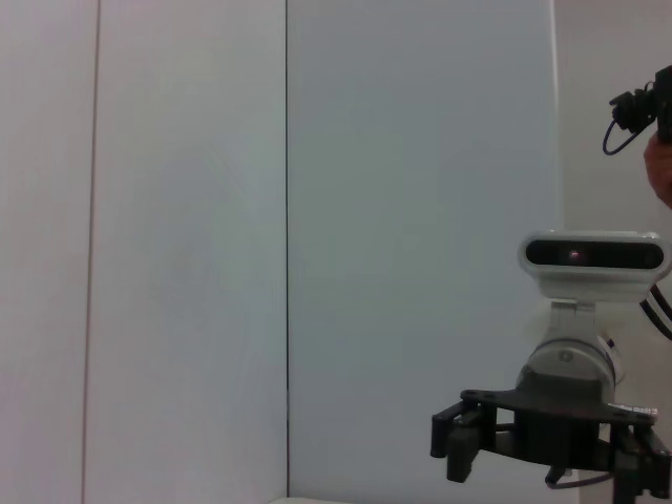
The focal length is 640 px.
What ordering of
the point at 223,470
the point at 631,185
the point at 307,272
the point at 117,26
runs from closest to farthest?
the point at 117,26 < the point at 223,470 < the point at 307,272 < the point at 631,185

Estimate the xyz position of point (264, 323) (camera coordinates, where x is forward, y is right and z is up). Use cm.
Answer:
(87.4, -8.9, -9.5)

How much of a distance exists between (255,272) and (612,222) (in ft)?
3.136

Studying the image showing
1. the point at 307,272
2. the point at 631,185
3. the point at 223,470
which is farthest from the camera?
the point at 631,185

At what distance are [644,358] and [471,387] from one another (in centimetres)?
73.2

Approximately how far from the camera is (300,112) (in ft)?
3.091

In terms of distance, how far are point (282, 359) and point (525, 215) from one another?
38.8 centimetres

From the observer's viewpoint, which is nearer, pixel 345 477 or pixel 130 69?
pixel 130 69

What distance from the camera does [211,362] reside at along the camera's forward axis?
2.502 feet

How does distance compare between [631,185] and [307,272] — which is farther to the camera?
[631,185]

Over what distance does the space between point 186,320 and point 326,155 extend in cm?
33.8

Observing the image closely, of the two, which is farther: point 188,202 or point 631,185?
point 631,185

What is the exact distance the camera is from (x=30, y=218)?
1.759ft

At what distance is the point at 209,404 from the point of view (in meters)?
0.756

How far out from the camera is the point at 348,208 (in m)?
0.912

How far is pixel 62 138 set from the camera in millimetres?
568

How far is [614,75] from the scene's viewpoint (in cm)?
147.4

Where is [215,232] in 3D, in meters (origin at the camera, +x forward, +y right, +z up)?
(0.776, -0.138, 0.027)

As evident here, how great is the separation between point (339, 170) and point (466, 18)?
0.266 metres

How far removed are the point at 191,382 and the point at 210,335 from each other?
62 mm

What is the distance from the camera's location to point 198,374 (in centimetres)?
73.8

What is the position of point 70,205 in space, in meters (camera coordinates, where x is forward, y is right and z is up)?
(0.575, -0.230, 0.044)

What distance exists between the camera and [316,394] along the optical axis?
0.916m
